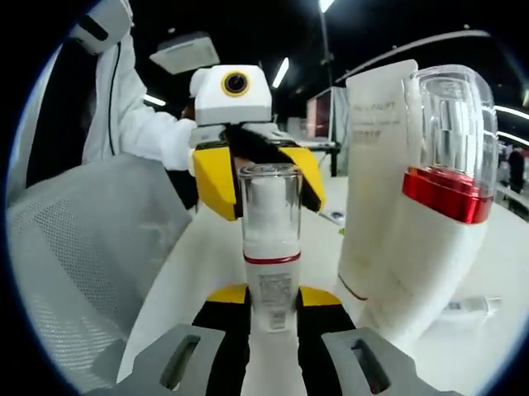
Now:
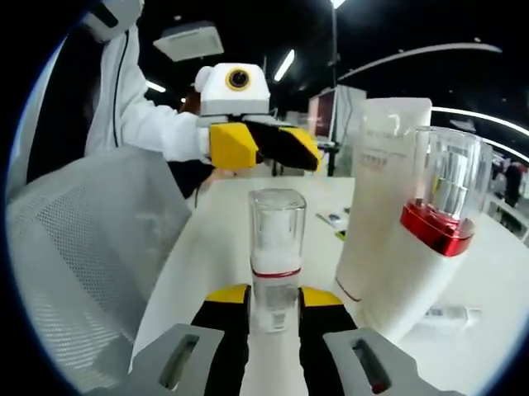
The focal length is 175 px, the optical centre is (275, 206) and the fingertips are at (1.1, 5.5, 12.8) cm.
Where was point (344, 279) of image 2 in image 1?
[348, 276]
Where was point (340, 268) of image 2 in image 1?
[341, 264]
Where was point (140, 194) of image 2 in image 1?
[138, 201]
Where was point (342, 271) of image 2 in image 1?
[345, 267]
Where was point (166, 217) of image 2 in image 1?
[169, 226]
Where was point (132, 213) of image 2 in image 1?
[130, 219]
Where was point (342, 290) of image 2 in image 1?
[346, 289]
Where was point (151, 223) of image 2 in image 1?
[151, 230]
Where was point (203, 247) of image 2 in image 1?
[202, 250]
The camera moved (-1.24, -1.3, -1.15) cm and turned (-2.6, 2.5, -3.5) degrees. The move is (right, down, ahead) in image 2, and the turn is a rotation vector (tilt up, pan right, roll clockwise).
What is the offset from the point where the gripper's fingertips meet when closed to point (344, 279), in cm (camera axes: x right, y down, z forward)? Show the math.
In image 1: (348, 276)
Lens distortion: too large to triangulate
Depth ≈ 13.3 cm
Right of the camera ≈ 5.9 cm
Down from the camera ≈ 6.3 cm
From the fingertips = (right, down, depth) - fingertips = (5.9, 6.3, 13.3) - (1.1, 5.5, 12.8) = (4.8, 0.8, 0.5) cm
Between the fingers? maybe
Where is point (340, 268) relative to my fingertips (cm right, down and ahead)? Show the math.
In image 1: (341, 264)
Lens distortion: too large to triangulate
Depth ≈ 14.2 cm
Right of the camera ≈ 5.8 cm
Down from the camera ≈ 5.6 cm
From the fingertips = (right, down, depth) - fingertips = (5.8, 5.6, 14.2) - (1.1, 5.5, 12.8) = (4.7, 0.1, 1.4) cm
Between the fingers? maybe
